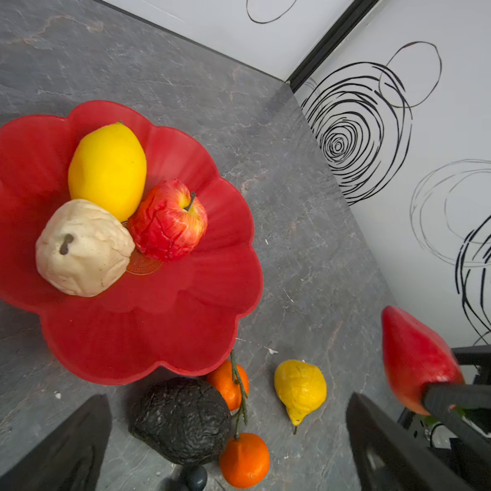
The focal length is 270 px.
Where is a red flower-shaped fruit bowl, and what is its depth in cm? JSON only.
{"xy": [165, 318], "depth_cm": 27.0}
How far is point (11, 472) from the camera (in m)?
0.061
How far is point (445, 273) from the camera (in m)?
0.588
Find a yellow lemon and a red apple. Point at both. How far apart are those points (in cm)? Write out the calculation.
Yellow lemon: pixel (108, 161), depth ≈ 22.7 cm
Red apple: pixel (168, 224), depth ≈ 24.4 cm
Gap across the image ≈ 6.6 cm
Depth gap = 24.4 - 22.7 = 1.7 cm
Distance = √(gap across the image² + depth gap²) = √(6.6² + 1.7²) = 6.8 cm
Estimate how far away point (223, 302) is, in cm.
29.1
